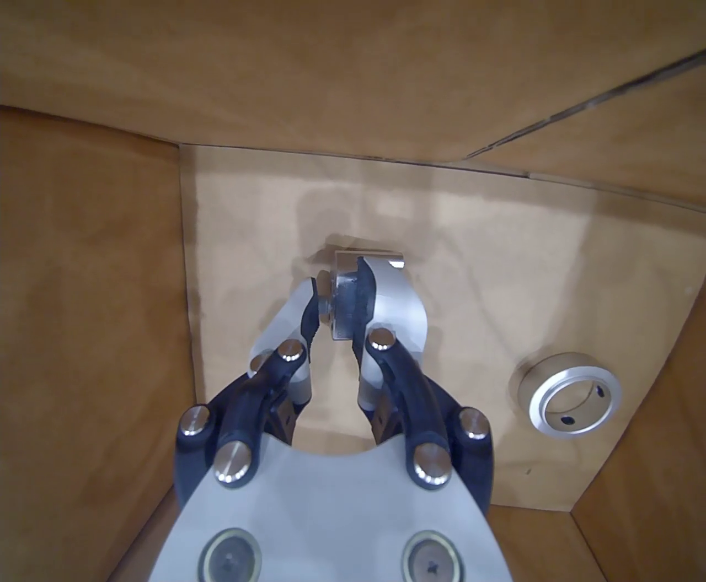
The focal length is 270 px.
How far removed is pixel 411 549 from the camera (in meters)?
0.04

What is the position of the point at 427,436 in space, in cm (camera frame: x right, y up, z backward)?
(2.0, -3.7, -6.0)

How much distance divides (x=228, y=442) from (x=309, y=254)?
9.8cm

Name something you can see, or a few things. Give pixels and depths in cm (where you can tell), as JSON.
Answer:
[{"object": "metal ring", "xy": [568, 396]}, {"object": "small metal block", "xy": [343, 287], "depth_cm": 11.9}]

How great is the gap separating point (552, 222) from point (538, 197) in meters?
0.01

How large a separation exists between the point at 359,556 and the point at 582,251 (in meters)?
0.15

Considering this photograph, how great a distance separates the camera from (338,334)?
12.5 cm

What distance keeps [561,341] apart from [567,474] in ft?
0.36

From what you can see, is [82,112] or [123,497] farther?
[123,497]

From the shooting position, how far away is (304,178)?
0.13 m

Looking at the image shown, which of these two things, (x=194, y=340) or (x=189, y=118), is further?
(x=194, y=340)

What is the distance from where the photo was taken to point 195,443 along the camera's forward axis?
0.06 metres

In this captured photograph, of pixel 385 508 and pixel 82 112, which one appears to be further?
pixel 82 112

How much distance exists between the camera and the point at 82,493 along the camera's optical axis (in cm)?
9.9

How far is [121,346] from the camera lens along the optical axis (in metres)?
0.12

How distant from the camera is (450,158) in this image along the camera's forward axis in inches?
4.35

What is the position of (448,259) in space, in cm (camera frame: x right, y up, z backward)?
(5.3, 1.0, -13.3)

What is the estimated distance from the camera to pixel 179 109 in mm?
70
